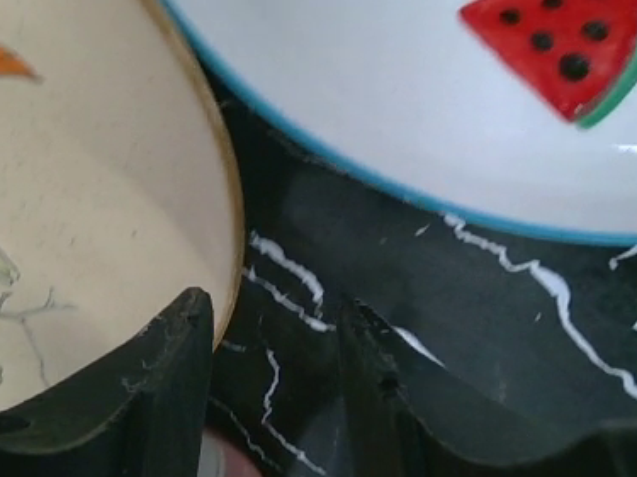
In camera coordinates, point <213, 299> has a depth of 16.2cm.
Along the camera's viewing axis, point <53, 359> is 20.3cm out.
Seen from the camera, point <141, 311> lies at a depth of 18.3cm.
Point <223, 272> has a depth from the camera of 15.7cm.
The direct distance between point <194, 325> and point <213, 299> works out to 4.2cm.
Between point <62, 267> and point <194, 325>, the more distant from the lens is point <62, 267>.
Point <123, 476> has a depth from the camera of 6.8cm.
